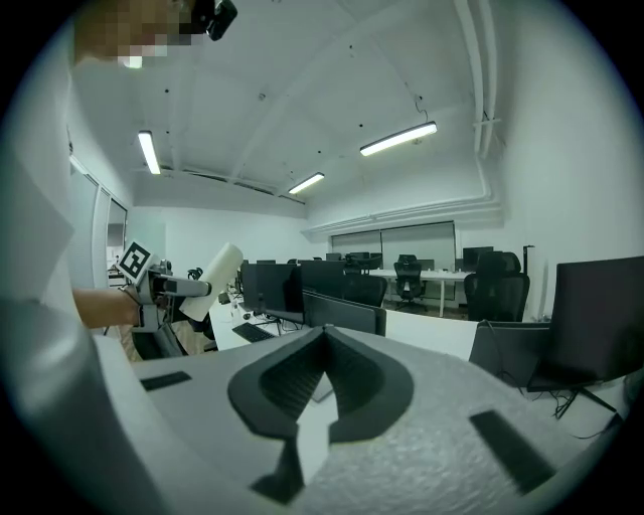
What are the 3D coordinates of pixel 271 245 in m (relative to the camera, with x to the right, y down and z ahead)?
(-1.688, -0.254, 4.698)

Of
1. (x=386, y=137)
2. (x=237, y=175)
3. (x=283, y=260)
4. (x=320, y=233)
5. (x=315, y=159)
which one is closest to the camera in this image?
(x=386, y=137)

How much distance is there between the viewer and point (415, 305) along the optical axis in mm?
3072

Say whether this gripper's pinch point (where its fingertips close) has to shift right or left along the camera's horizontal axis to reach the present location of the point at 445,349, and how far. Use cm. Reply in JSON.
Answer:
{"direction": "right", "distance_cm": 63.1}

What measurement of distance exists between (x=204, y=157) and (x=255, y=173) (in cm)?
139.4

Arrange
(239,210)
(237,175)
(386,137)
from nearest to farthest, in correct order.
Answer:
(386,137), (237,175), (239,210)

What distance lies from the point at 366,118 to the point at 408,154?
4.331 feet

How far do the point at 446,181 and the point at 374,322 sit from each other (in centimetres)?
341.1

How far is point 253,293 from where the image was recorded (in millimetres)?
1108

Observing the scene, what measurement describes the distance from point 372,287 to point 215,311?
1.655 meters

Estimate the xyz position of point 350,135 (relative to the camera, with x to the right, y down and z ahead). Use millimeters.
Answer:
(516, -2302, 2489)

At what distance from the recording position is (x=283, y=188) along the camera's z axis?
4554 millimetres

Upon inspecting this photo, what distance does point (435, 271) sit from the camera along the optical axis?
2824 millimetres

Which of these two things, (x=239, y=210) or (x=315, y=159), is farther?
(x=239, y=210)

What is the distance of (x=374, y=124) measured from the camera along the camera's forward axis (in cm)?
214.5

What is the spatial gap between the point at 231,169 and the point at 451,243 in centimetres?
569.9

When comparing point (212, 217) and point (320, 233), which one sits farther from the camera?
point (320, 233)

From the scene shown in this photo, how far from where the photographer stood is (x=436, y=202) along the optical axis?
7.618ft

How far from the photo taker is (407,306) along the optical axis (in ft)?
10.152

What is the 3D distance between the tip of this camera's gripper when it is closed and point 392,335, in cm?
94.5

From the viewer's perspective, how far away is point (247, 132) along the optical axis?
7.426ft

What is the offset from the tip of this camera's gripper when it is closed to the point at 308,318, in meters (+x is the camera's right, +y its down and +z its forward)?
(-0.103, 0.400, 0.908)

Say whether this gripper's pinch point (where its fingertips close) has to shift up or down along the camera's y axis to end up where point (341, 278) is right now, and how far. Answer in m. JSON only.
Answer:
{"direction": "down", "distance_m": 0.116}

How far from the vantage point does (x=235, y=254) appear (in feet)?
0.970

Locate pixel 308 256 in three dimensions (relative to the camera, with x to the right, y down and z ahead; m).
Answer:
(-0.588, 0.118, 5.681)

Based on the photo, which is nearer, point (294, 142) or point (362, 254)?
point (294, 142)

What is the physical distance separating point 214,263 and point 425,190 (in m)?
3.763
